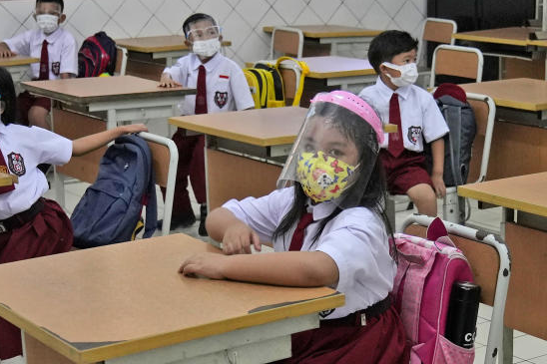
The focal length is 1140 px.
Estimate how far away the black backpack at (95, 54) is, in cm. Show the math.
Edge pixels: (97, 32), (97, 76)
Real span ≈ 30.6 cm
Apparent span = 76 - 32 = 44 px
Distance from the camera = focal length * real span / apparent span = 1140 * 30.6 / 44 = 792.8 cm
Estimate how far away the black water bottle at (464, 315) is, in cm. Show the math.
Edge pixels: (467, 281), (458, 346)
Real span ≈ 15.2 cm
Apparent span = sqrt((467 - 458)^2 + (346 - 281)^2) = 66 px
Distance from the camera = focal length * real span / apparent span = 1140 * 15.2 / 66 = 262.5 cm
